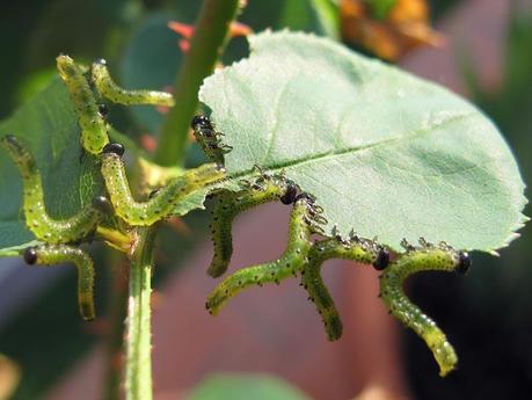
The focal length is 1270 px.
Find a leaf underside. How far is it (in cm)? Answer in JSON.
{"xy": [369, 143], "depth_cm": 14.6}
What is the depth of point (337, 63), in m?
0.162
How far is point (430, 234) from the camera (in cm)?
13.9
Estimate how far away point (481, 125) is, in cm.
15.7
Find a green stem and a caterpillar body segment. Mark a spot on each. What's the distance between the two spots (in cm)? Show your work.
Green stem: at (139, 319), depth ≈ 12.4 cm
Caterpillar body segment: at (413, 311), depth ≈ 14.0 cm
Difference in the image plane ≈ 2.9 cm
Depth difference = 14.0 − 12.4 = 1.6 cm
Total distance = √(difference in the image plane² + depth difference²) = √(2.9² + 1.6²) = 3.3 cm
